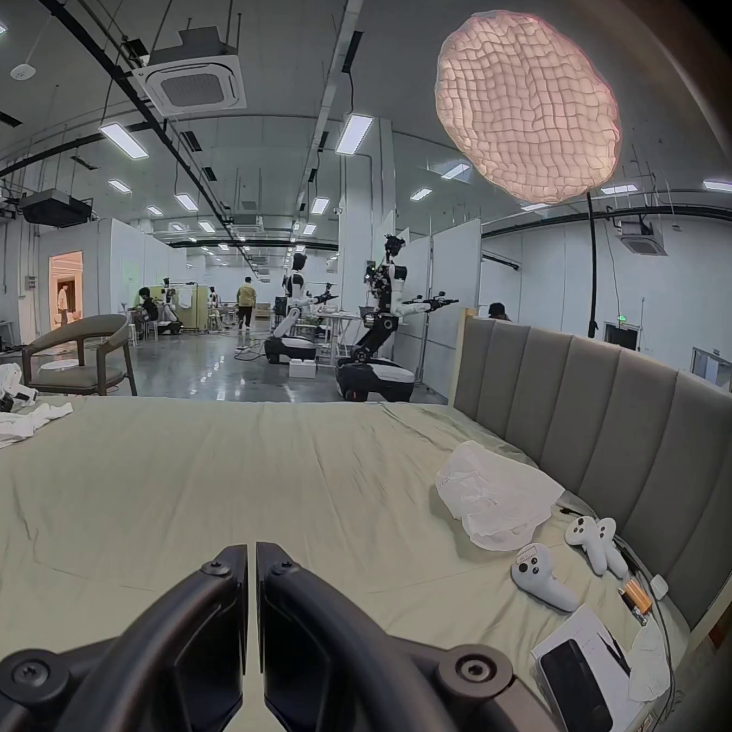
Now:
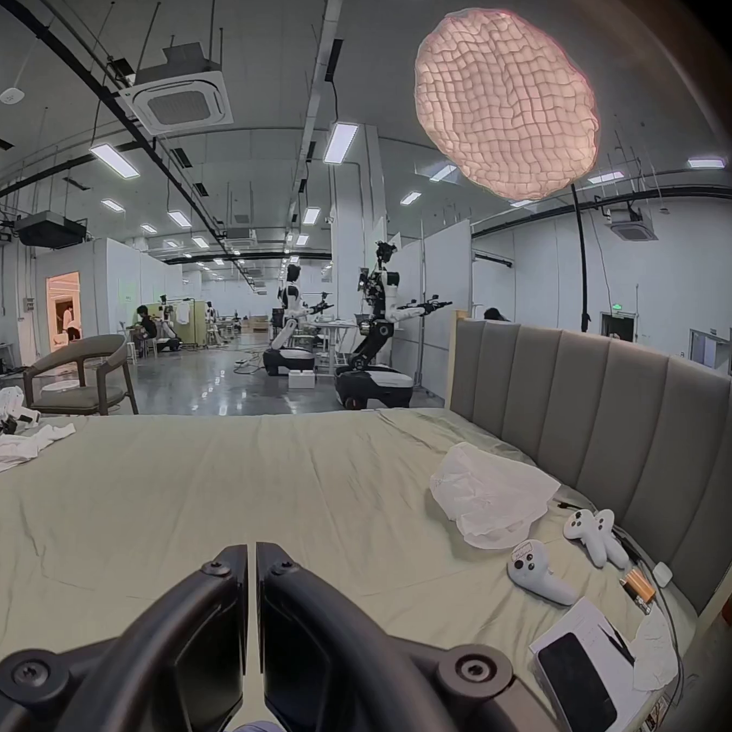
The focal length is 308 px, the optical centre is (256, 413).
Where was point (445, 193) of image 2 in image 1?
[456, 192]
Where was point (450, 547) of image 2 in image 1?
[455, 547]
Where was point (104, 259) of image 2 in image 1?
[109, 239]
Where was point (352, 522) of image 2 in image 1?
[357, 517]
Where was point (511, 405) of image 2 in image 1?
[516, 407]
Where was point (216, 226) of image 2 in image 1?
[223, 211]
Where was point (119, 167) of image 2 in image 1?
[128, 148]
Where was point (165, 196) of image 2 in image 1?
[173, 178]
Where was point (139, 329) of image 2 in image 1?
[140, 310]
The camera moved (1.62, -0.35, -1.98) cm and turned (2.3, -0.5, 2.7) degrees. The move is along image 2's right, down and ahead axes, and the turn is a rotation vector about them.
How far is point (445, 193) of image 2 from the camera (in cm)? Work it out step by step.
In image 1: (456, 192)
Lens distortion: too large to triangulate
Estimated depth ≈ 559.5 cm
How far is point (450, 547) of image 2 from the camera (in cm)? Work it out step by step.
In image 1: (455, 547)
Lens distortion: too large to triangulate
Estimated depth ≈ 39.8 cm
